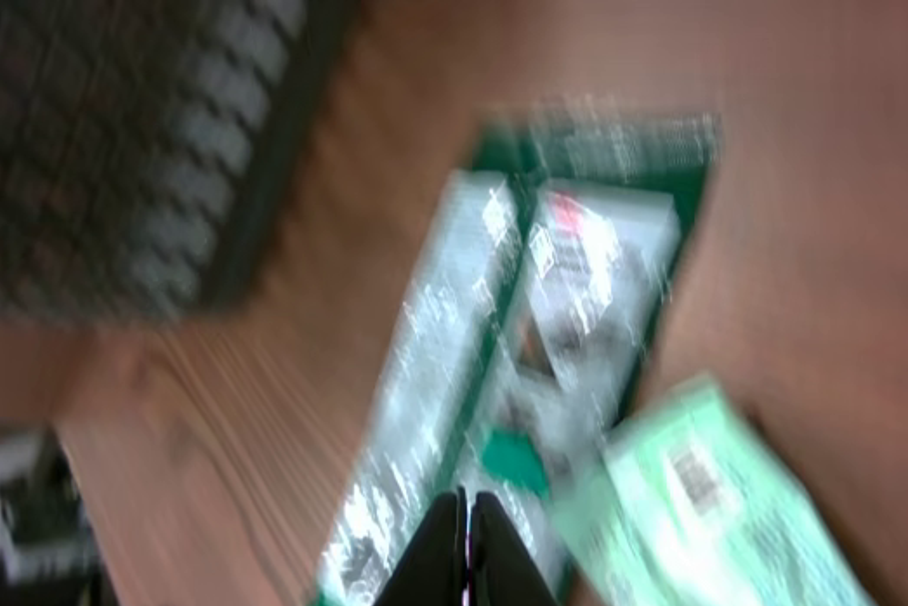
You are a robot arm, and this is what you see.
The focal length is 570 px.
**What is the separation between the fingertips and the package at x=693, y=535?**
130 millimetres.

